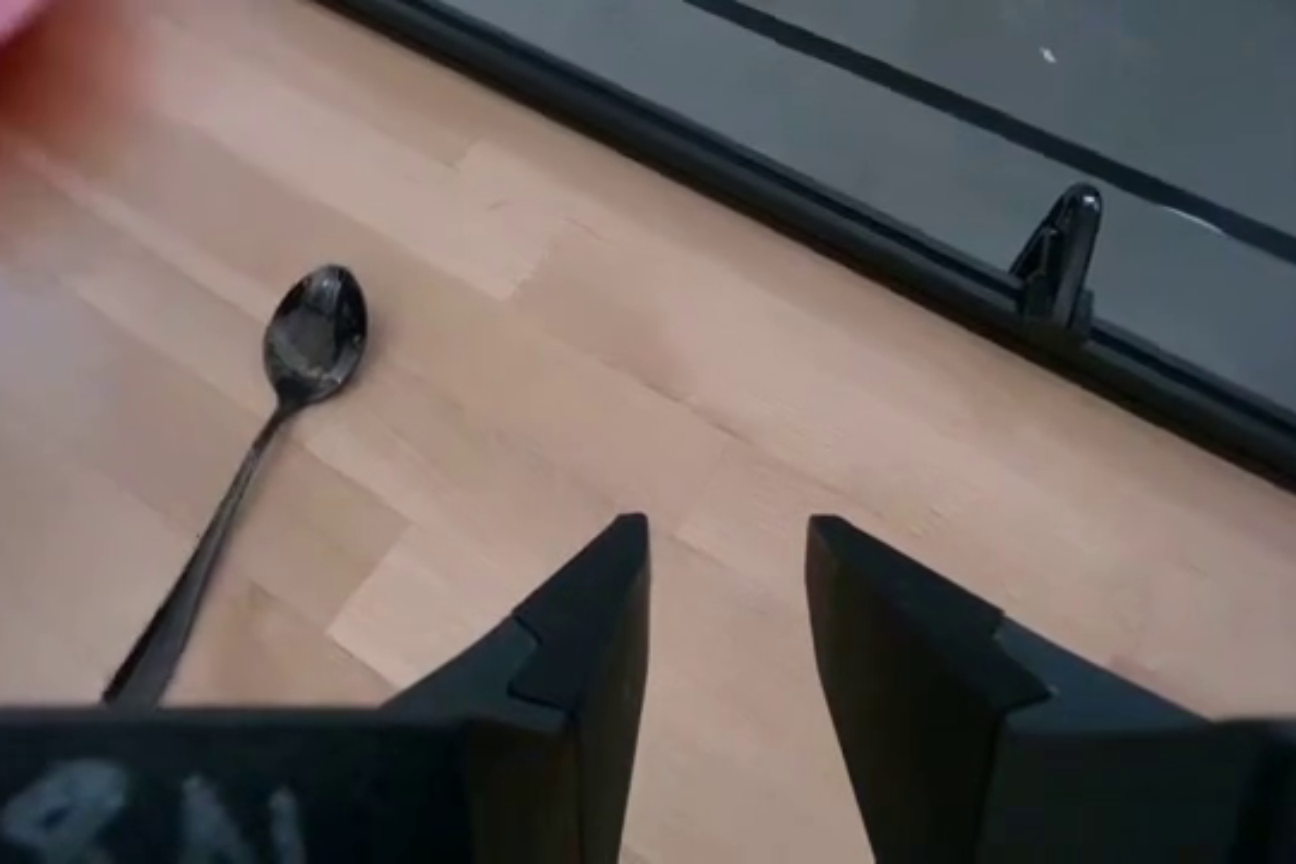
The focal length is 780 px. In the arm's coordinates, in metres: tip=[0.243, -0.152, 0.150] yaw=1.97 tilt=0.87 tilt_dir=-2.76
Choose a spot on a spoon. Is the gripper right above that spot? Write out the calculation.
Spoon: pixel (318, 339)
Where the gripper would land: (682, 739)
Error right in the picture ≈ -0.138 m
Error up in the picture ≈ 0.138 m
Picture right, in the arm's axes = (cos(yaw), sin(yaw)) = (cos(1.97), sin(1.97)) = (-0.389, 0.921)
Picture up, in the arm's axes = (-sin(yaw), cos(yaw)) = (-0.921, -0.389)
Move = error right · picture right + error up · picture up = -0.138 · (-0.389, 0.921) + 0.138 · (-0.921, -0.389) = (-0.073, -0.181) m
Goal = tip + move = (0.243, -0.152) + (-0.073, -0.181) = (0.170, -0.333) m
Distance to move = √((-0.073)² + (-0.181)²) = 0.195 m
Lined up (within 0.02 m)? 0.195 ≥ 0.02, so no
